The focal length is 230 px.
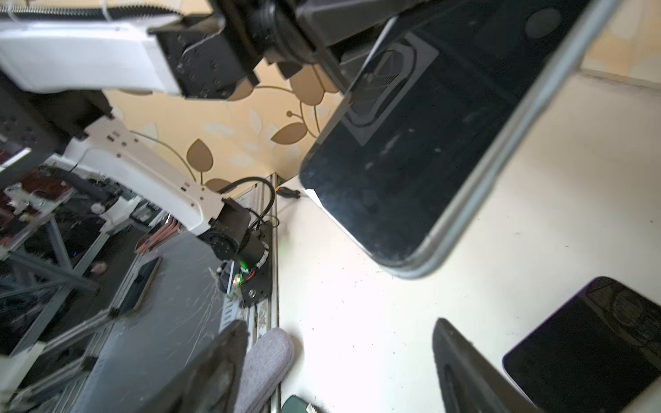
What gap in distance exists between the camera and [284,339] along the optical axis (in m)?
0.345

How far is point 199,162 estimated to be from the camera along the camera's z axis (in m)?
0.691

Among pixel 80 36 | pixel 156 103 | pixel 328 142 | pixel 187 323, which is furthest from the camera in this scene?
pixel 156 103

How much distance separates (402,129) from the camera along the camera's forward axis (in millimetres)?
85

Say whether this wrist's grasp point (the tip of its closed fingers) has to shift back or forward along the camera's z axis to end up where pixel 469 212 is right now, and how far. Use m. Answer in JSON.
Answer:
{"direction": "back", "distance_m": 0.029}

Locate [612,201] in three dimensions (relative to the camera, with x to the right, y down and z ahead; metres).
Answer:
(0.351, 0.001, 0.297)

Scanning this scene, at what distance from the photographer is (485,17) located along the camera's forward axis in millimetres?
82

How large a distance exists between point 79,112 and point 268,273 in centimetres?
35.4

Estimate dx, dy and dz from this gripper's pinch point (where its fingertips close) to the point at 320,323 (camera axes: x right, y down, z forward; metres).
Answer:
(-0.028, 0.132, 0.272)

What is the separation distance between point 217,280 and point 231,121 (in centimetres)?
39.6

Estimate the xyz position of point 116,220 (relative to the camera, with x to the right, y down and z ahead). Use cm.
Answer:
(-106.4, 8.8, 110.6)

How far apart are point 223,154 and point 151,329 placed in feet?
1.467

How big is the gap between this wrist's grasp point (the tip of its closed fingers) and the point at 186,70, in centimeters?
23.5

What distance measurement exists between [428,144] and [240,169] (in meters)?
0.740

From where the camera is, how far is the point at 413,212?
71 millimetres

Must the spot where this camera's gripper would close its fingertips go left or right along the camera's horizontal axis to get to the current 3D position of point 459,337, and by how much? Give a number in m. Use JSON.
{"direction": "right", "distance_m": 0.043}

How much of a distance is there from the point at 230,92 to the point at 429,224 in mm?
221

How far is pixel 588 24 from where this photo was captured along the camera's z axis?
6.2 centimetres

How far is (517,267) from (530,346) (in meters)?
0.087

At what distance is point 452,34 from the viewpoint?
8.7 centimetres

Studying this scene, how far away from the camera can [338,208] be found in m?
0.089

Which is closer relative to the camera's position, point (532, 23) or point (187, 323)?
point (532, 23)

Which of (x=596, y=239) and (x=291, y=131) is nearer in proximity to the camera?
(x=596, y=239)

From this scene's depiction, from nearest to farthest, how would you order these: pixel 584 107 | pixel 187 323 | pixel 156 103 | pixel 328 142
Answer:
pixel 328 142
pixel 584 107
pixel 187 323
pixel 156 103

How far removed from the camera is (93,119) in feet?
1.006

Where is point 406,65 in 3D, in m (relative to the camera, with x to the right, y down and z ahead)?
(0.028, -0.052, 0.096)

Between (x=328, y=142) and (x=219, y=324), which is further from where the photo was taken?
(x=219, y=324)
